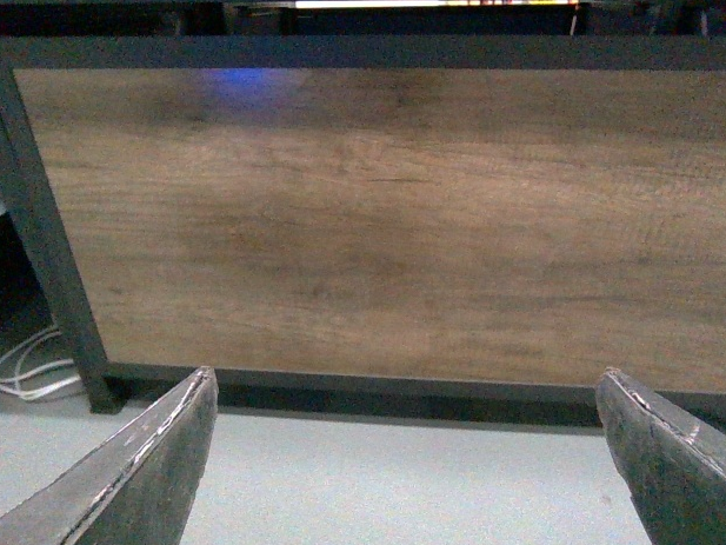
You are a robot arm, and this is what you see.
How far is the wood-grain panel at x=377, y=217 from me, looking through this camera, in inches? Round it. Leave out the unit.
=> 21
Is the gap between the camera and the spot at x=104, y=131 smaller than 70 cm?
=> yes
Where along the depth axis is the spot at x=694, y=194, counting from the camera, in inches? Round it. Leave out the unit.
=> 20
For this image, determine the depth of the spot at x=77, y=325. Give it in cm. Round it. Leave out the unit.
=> 66
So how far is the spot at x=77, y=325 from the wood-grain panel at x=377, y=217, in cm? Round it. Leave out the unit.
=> 46
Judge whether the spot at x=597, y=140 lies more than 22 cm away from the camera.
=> yes
